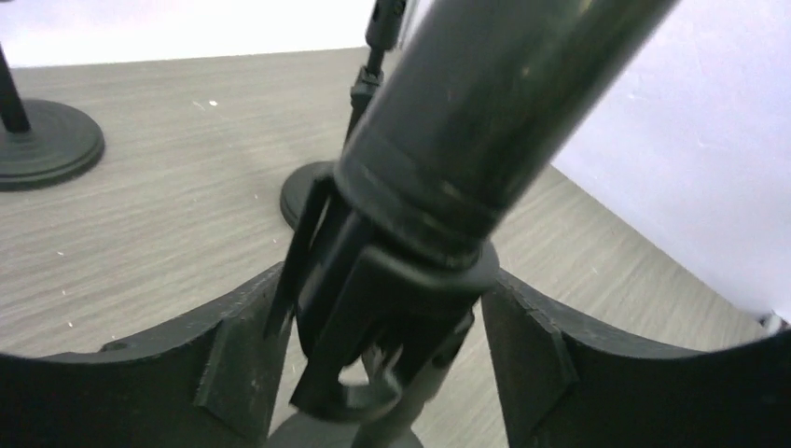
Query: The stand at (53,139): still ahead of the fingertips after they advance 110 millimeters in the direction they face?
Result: yep
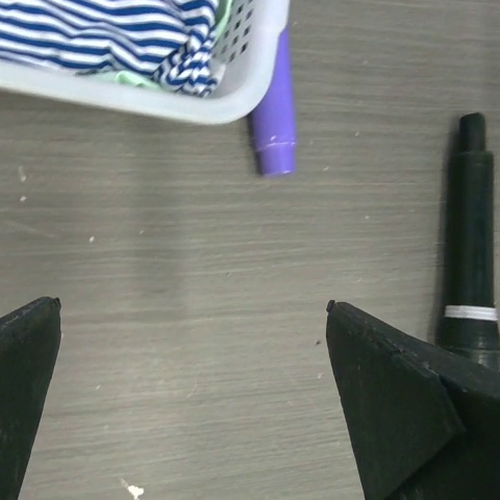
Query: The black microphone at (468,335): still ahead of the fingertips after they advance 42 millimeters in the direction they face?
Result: yep
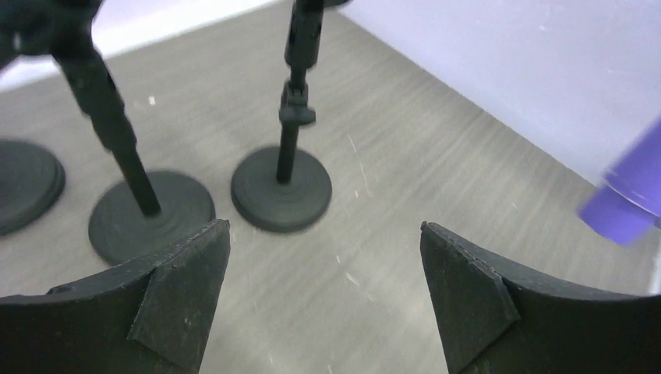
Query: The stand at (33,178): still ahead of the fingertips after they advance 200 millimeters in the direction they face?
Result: nope
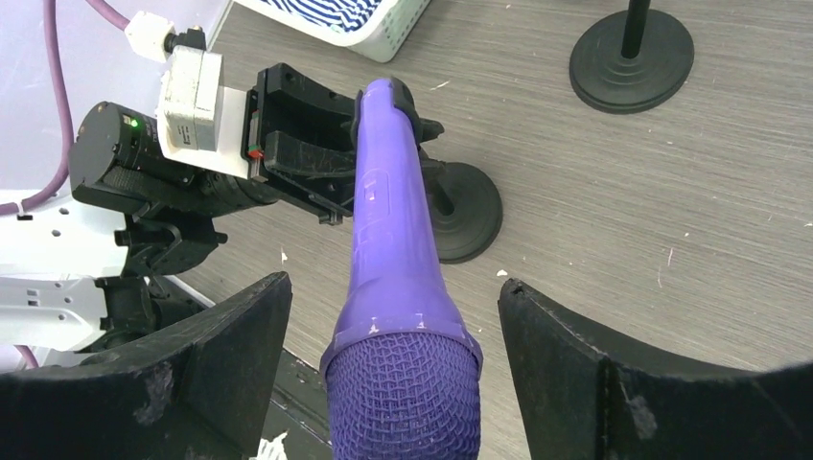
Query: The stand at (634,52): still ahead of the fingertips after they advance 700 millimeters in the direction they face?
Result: nope
